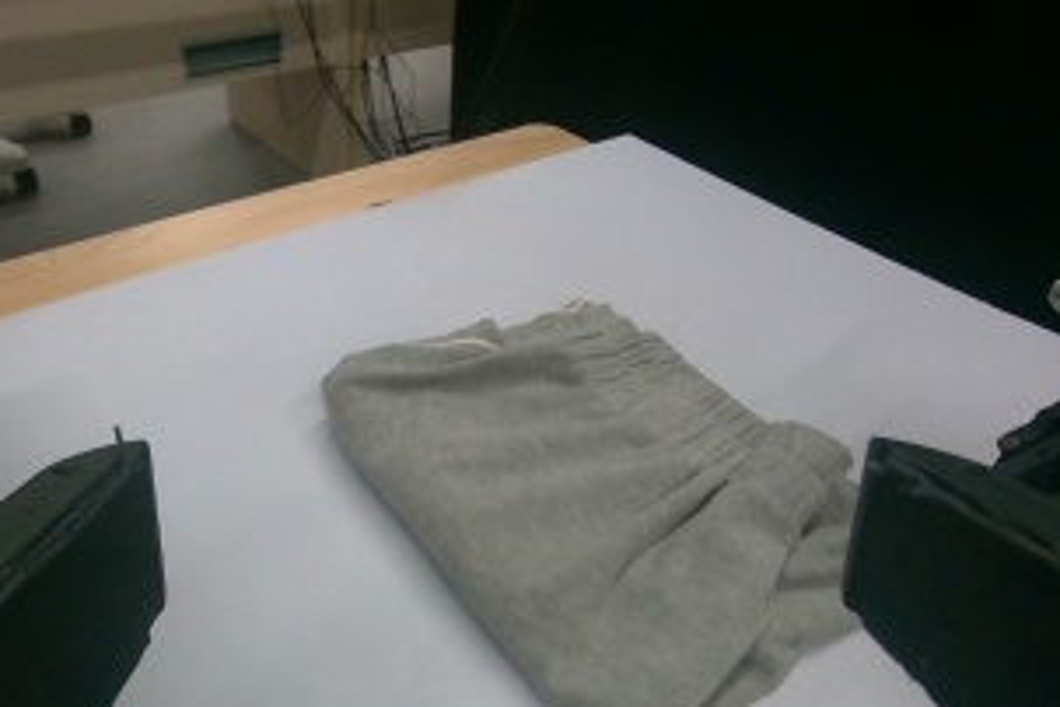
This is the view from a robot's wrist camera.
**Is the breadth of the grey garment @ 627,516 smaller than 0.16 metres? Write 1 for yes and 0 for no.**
0

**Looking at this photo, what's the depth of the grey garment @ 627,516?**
Approximately 321 millimetres.

